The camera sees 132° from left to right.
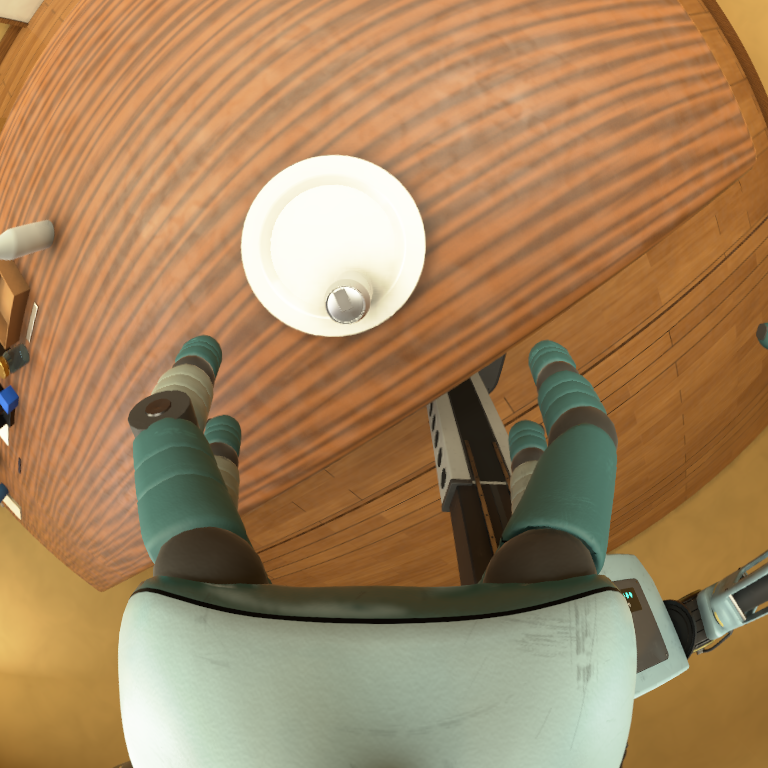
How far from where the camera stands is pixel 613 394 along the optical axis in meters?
1.659

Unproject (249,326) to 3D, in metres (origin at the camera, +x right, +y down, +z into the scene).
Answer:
(-0.194, -0.083, 0.450)

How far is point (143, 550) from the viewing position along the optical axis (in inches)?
32.09

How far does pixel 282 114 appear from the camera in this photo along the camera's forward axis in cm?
30.9

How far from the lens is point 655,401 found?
5.509ft

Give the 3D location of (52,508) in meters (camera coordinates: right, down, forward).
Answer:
(-1.338, 0.503, 0.796)

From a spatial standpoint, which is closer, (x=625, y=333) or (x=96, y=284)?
(x=96, y=284)

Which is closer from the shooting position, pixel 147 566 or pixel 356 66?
pixel 356 66

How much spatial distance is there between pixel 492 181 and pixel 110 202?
56.9 centimetres

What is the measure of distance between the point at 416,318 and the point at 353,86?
325 millimetres

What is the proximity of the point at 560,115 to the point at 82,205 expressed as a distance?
744 mm

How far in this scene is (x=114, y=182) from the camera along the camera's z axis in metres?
0.329

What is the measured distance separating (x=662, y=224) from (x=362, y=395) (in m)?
0.557

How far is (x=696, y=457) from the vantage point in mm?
1947

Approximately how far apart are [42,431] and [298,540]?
2.077 m

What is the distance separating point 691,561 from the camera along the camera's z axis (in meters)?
1.796

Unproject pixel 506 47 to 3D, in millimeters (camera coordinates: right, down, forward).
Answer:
(158, -434, 250)

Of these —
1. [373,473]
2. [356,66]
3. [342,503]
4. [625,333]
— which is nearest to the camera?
[356,66]

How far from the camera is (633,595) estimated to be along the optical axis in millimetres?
299

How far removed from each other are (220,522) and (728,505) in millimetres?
3944

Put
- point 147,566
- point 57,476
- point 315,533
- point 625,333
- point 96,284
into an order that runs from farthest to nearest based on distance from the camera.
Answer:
point 315,533
point 625,333
point 147,566
point 57,476
point 96,284

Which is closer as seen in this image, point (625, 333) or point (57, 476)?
point (57, 476)

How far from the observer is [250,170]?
0.344m
